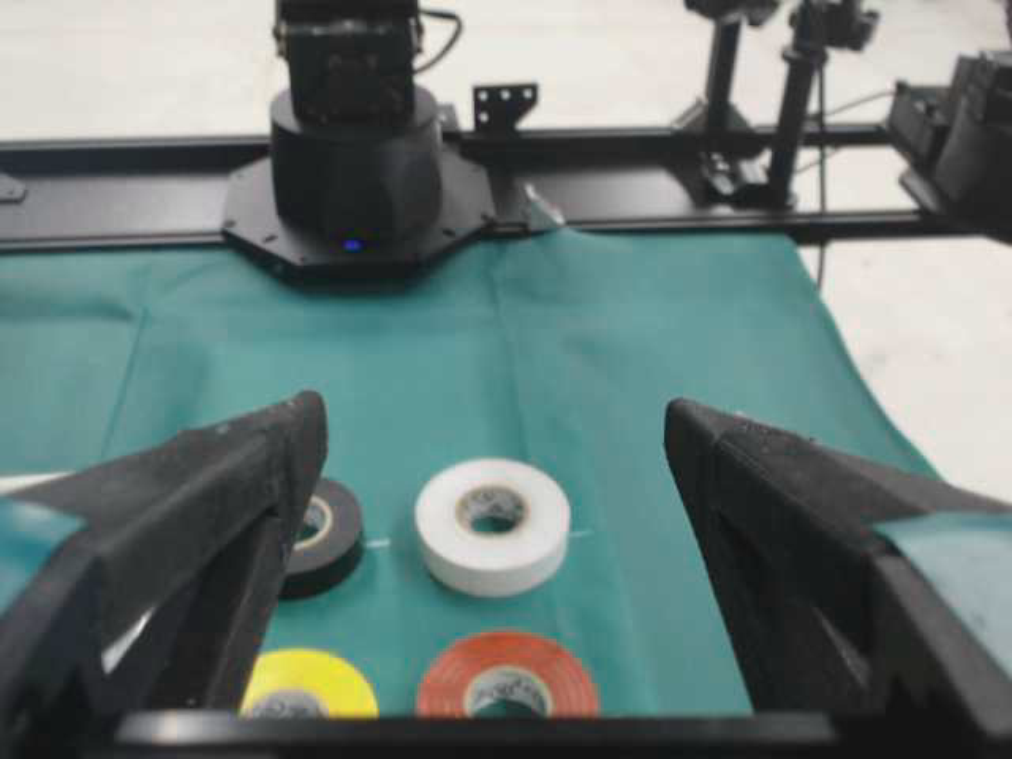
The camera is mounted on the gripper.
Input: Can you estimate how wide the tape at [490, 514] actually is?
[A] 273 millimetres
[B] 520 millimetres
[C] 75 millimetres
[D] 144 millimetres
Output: C
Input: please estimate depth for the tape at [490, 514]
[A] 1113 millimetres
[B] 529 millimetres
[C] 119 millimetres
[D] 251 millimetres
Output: B
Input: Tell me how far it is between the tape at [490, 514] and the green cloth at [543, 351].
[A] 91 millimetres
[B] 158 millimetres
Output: B
